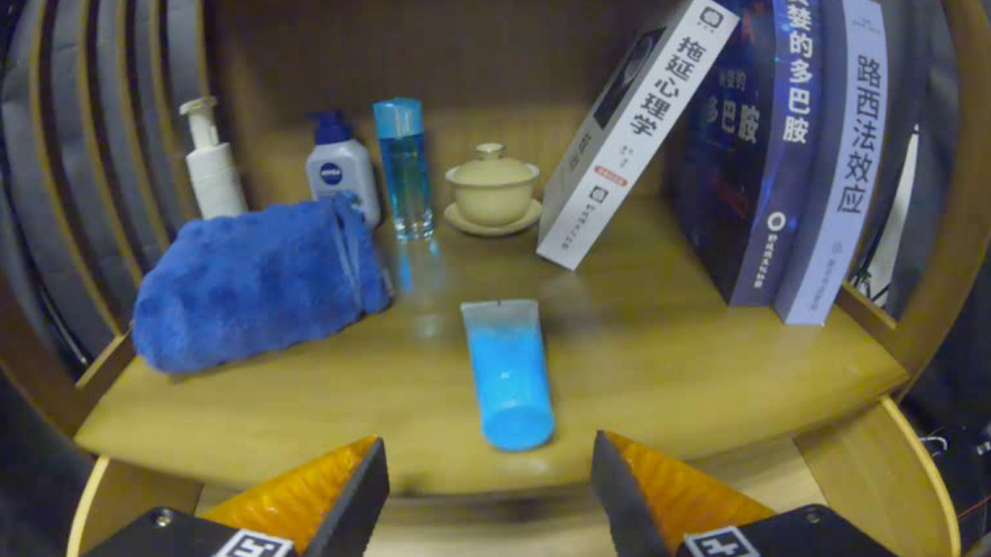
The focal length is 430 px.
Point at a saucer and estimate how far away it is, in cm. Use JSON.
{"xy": [504, 230], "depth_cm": 36.9}
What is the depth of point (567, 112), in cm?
40.9
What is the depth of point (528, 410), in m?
0.16
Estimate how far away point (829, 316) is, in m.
0.24
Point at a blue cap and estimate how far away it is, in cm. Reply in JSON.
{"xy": [333, 125], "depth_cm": 34.8}
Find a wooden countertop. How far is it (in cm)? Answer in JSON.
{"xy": [696, 371], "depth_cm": 21.5}
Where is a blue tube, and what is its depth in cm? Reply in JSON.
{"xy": [509, 371], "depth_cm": 18.1}
